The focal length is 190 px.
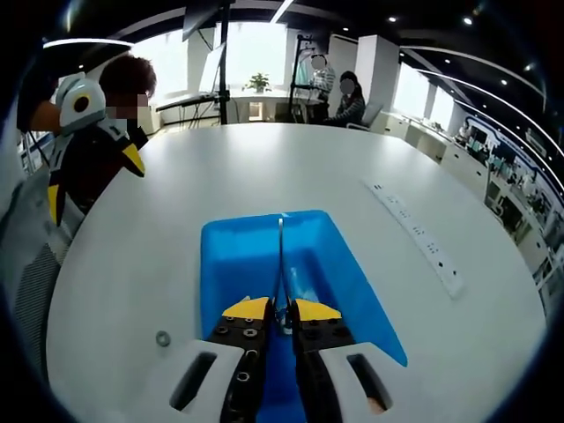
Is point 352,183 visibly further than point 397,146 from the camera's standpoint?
No

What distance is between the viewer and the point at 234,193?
28.6cm

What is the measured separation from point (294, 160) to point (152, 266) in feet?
1.104

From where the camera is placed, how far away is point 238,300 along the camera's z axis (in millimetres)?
156

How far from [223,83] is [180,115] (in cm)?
377.9

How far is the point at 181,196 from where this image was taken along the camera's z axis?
0.271m

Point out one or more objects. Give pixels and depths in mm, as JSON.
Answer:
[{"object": "white power strip", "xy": [414, 233], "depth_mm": 247}, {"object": "blue container", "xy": [248, 256], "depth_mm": 189}]

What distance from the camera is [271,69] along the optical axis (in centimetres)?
306.9

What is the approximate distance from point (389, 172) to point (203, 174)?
438 millimetres

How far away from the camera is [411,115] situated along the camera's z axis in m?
3.591

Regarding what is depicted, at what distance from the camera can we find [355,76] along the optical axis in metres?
1.536

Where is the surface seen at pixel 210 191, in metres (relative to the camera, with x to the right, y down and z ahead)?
(-0.118, -0.039, 0.287)

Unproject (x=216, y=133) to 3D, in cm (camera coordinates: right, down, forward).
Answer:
(-21.4, -26.5, 53.3)

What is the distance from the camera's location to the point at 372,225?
0.254 metres

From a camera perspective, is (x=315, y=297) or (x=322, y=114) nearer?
(x=315, y=297)

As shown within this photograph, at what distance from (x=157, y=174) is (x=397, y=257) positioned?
45.3cm

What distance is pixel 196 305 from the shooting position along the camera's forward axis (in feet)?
0.487

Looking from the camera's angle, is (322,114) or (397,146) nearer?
(397,146)
